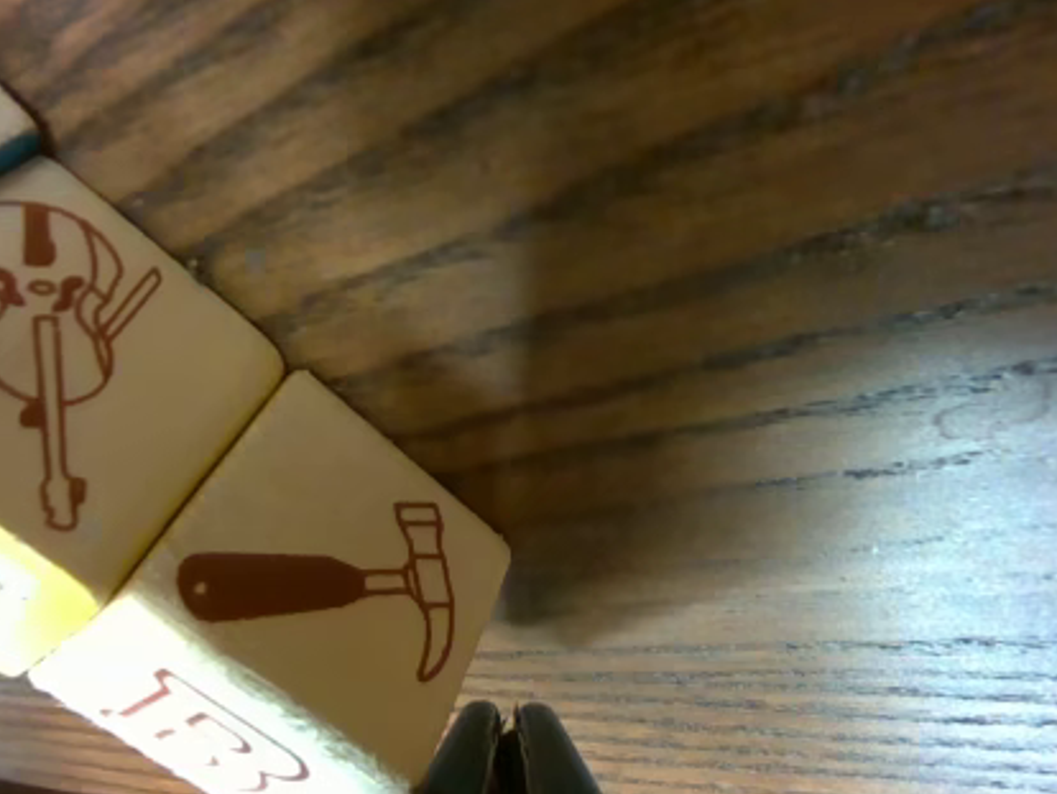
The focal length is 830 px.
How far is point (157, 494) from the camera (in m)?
0.070
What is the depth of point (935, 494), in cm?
7.0
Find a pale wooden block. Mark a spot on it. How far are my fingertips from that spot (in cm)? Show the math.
Where the fingertips would meet: pixel (501, 747), depth ~ 9.5 cm
Pale wooden block: pixel (269, 662), depth ~ 7.1 cm
Forward = object depth - fingertip depth = 7.1 - 9.5 = -2.4 cm
Right of the fingertips ~ -2.0 cm
Down from the fingertips ~ -1.6 cm
Distance = sqrt(forward**2 + right**2 + down**2) = sqrt((-2.4)**2 + (-2.0)**2 + (-1.6)**2) = 3.5 cm
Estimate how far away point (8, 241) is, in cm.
6.9
